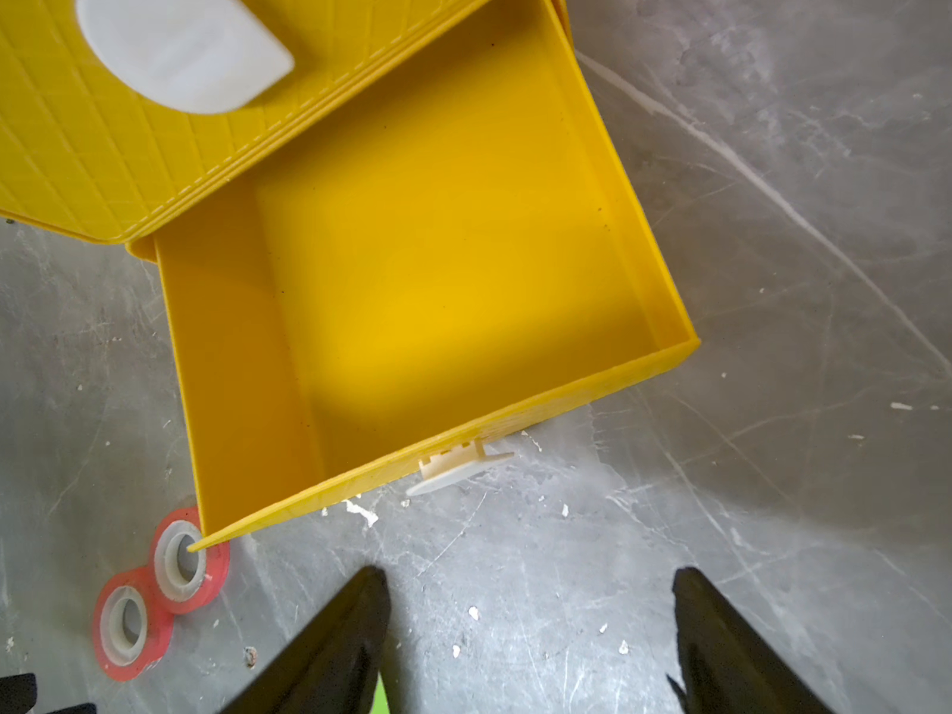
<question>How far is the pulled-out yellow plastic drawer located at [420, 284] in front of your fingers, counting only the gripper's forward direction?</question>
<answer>13.2 centimetres</answer>
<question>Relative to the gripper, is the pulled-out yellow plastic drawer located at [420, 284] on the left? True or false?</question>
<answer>true</answer>
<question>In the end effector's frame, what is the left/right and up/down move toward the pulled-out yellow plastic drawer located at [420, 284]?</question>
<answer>5.1 centimetres to the left / 2.9 centimetres up</answer>
